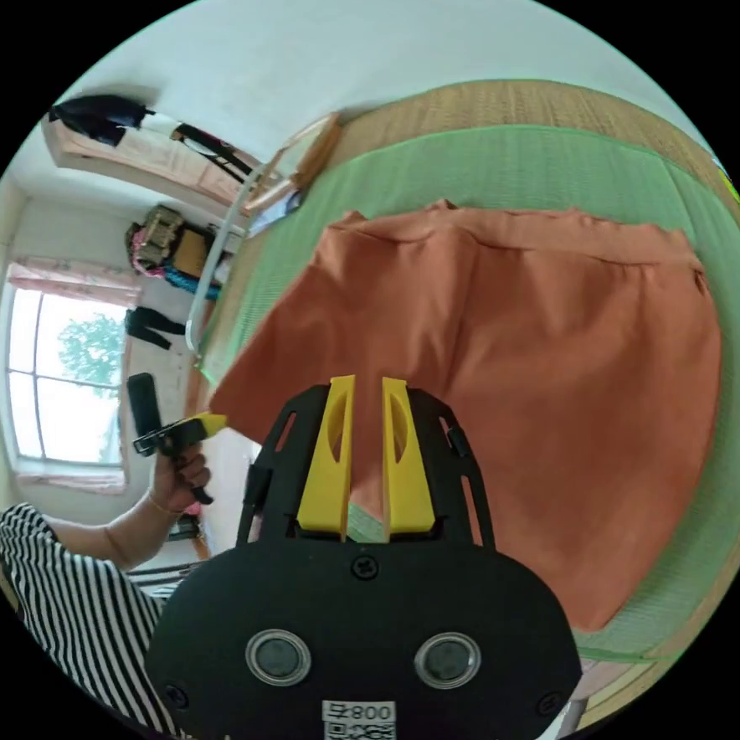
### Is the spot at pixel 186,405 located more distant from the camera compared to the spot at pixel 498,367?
Yep.

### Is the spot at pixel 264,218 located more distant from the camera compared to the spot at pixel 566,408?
Yep.

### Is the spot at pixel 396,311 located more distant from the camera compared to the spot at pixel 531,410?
Yep.

